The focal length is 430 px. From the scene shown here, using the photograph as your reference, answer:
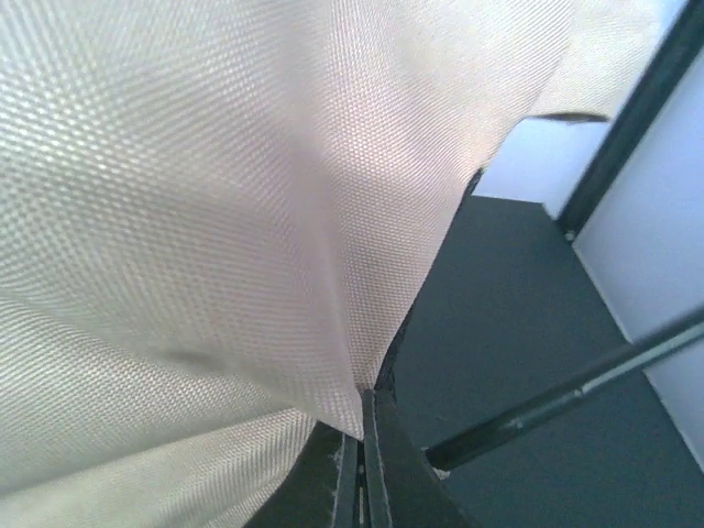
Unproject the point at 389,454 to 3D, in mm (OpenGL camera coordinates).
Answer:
(7, -29, -66)

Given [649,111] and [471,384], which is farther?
[649,111]

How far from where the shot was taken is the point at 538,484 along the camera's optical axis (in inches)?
13.12

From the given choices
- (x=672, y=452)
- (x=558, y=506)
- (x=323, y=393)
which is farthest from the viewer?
(x=672, y=452)

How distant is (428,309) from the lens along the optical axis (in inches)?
17.75

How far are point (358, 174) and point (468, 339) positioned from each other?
36.1cm

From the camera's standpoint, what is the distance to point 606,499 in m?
0.33

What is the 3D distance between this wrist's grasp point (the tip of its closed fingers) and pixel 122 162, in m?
0.07

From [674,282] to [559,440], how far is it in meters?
0.24

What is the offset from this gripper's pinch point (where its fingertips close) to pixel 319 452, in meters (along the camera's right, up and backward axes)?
(-0.007, 0.004, 0.028)

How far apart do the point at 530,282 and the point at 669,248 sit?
0.500 feet

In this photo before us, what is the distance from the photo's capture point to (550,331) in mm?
452

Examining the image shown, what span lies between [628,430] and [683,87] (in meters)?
0.38

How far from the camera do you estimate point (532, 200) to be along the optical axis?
0.63 meters

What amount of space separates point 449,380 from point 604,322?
21.1cm

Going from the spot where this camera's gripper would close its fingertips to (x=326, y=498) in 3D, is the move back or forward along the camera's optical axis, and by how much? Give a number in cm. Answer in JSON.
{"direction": "back", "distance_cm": 3.7}

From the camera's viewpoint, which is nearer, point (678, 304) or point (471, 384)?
point (471, 384)

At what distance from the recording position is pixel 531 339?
44.1 cm

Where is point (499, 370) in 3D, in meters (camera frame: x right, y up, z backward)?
(0.145, -0.100, -0.408)

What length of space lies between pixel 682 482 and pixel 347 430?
41.8 cm

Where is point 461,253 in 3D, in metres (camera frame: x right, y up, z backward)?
(0.139, 0.014, -0.526)

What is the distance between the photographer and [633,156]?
0.54 metres

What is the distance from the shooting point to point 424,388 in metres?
0.38

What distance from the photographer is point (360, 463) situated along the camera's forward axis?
72mm

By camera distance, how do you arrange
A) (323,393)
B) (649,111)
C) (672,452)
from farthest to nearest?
(649,111) → (672,452) → (323,393)

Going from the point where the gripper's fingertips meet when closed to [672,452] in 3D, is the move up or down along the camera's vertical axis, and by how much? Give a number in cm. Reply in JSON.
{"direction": "down", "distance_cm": 12.9}
